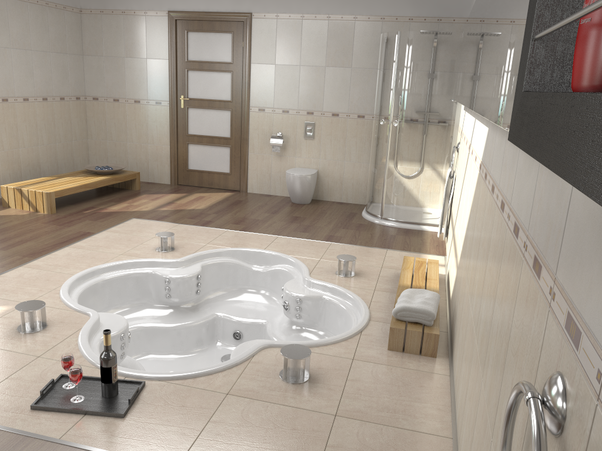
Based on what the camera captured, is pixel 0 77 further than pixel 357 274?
Yes

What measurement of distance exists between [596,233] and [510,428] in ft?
1.48

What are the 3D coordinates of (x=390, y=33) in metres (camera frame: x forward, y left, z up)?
(5.07, -0.87, 1.87)

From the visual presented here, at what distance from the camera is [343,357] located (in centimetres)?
274

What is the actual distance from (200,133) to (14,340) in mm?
4273

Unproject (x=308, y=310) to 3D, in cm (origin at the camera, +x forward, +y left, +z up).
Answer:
(366, -6, -60)

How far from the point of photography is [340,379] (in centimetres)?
253

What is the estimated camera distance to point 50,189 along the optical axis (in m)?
5.21

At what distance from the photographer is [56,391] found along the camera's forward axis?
90.4 inches

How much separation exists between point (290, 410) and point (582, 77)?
2.02 meters

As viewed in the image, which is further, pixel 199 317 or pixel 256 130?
pixel 256 130

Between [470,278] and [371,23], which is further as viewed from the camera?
[371,23]

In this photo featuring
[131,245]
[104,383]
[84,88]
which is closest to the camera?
[104,383]

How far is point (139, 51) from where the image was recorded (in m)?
6.52

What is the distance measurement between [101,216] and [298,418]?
3.64 m

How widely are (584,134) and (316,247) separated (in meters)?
4.18

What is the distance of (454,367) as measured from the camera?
2604 millimetres

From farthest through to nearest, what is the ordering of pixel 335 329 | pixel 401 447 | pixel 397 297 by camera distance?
1. pixel 335 329
2. pixel 397 297
3. pixel 401 447

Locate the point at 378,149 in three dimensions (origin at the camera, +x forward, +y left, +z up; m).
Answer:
(5.38, -0.80, 0.79)

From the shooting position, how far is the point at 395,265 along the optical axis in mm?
4193

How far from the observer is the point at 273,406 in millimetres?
2292

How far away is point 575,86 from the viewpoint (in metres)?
0.54

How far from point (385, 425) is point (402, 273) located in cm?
153
